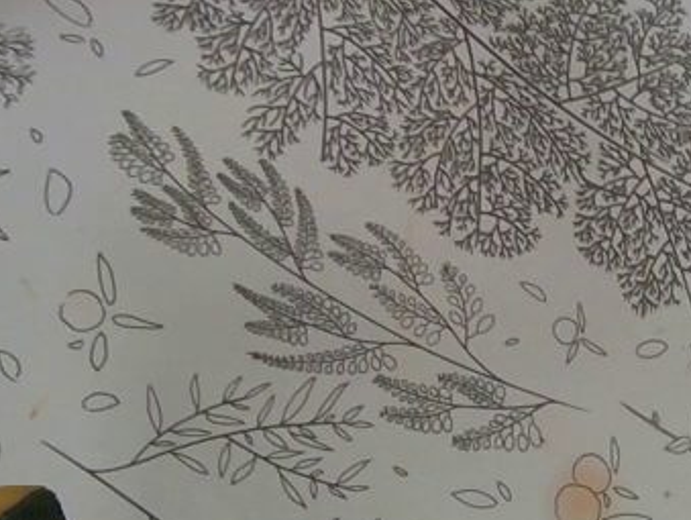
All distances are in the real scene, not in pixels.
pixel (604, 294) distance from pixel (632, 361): 16 mm
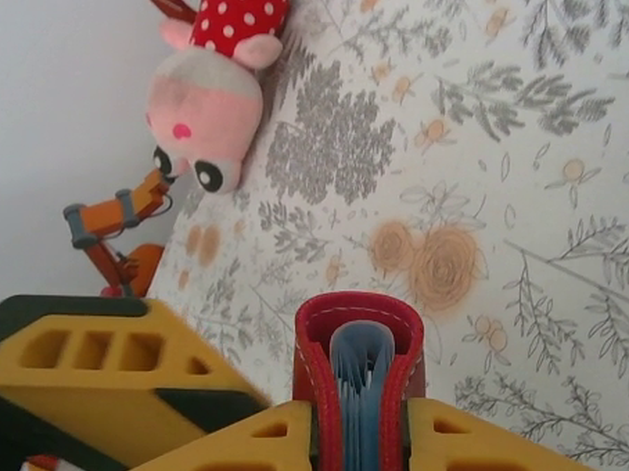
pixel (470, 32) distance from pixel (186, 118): 234 mm
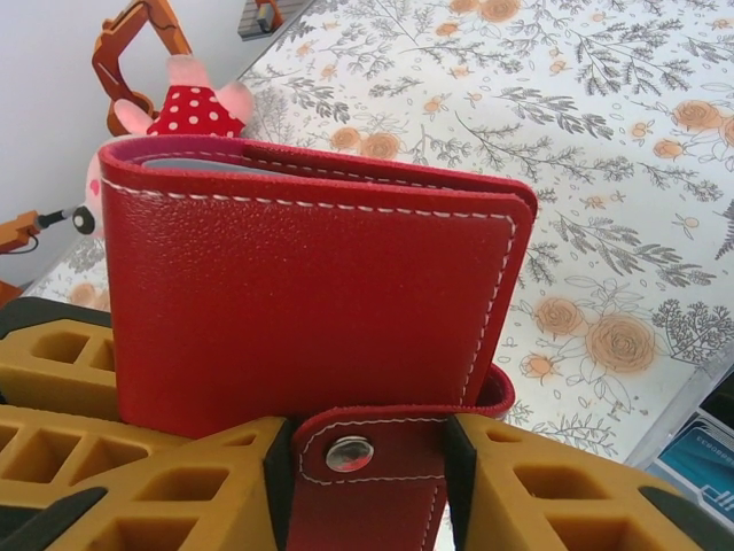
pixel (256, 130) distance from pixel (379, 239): 461 mm
